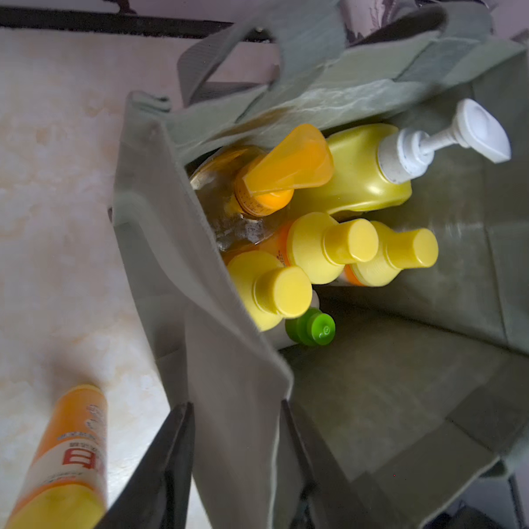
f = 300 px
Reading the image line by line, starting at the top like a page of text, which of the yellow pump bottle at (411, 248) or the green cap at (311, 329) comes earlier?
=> the yellow pump bottle
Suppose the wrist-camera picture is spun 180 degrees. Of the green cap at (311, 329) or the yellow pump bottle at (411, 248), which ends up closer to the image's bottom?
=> the yellow pump bottle
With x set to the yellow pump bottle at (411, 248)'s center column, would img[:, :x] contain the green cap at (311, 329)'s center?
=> yes
